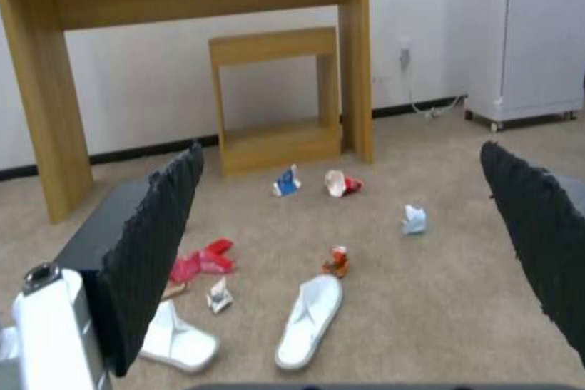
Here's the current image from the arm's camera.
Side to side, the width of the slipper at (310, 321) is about 0.09 metres.
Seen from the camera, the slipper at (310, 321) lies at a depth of 0.78 metres.
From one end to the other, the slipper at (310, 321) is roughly 0.23 metres.
